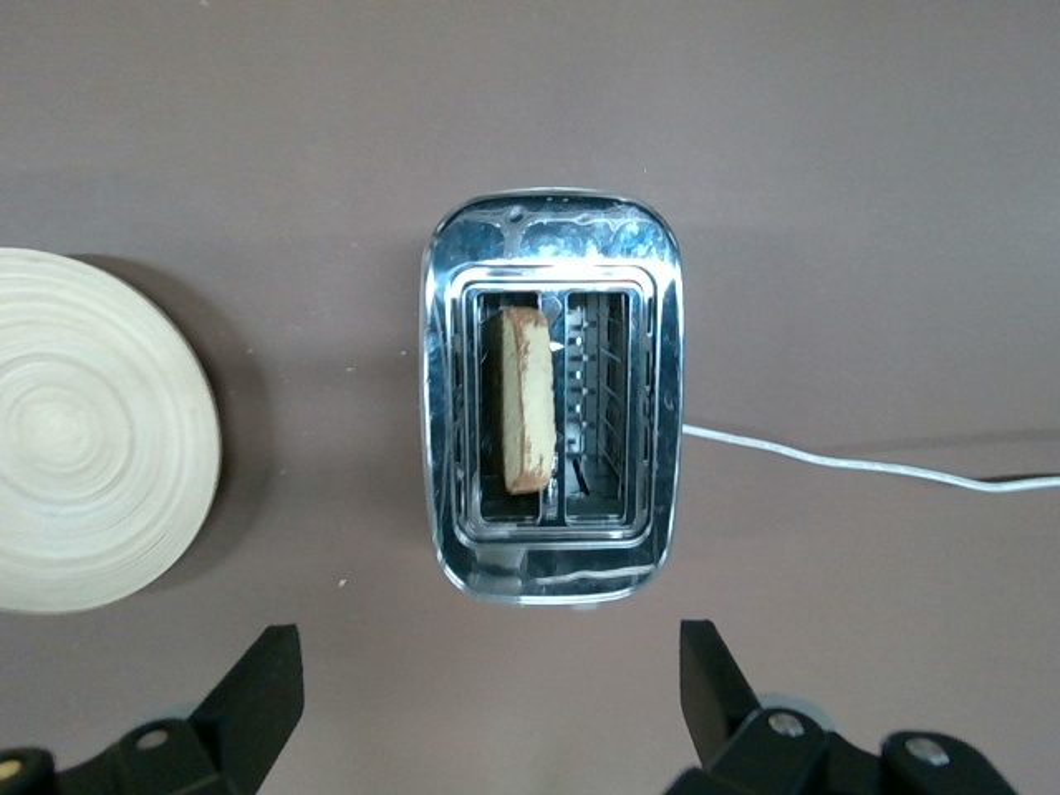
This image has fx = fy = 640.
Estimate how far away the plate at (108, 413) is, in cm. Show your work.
Actual span ≈ 28.1 cm
Opposite edges: (110, 275), (110, 602)
Apparent span = 602 - 275 = 327 px
Distance = focal length · actual span / apparent span = 640 · 28.1 / 327 = 55.0 cm
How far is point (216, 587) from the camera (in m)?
0.583
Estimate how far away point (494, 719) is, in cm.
61.1
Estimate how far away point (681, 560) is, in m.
0.587
